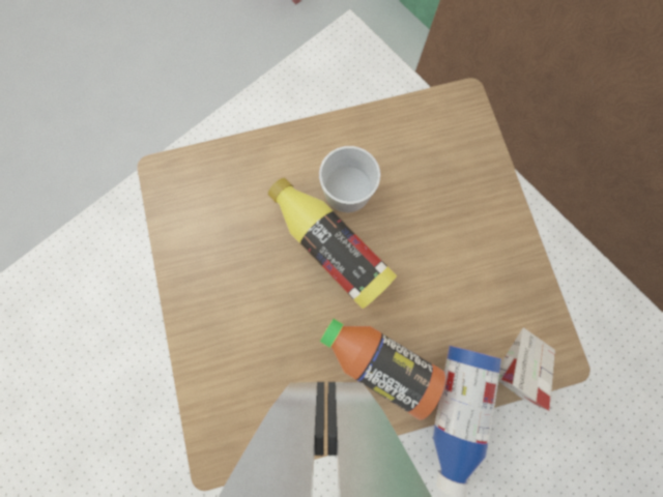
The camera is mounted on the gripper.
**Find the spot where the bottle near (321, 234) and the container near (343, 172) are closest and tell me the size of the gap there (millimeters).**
7

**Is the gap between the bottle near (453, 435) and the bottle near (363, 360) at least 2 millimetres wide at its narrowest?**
yes

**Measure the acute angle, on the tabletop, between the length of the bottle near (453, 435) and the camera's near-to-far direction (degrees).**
13

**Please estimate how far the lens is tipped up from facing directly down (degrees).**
10

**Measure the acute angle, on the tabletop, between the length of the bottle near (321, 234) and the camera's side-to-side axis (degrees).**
46

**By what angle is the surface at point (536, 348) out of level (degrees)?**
34

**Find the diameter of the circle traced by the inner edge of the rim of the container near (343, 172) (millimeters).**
65

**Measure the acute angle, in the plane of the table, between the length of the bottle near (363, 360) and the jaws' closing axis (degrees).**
31

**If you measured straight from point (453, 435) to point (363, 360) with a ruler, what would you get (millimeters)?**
117

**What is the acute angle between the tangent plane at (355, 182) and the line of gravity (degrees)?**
90

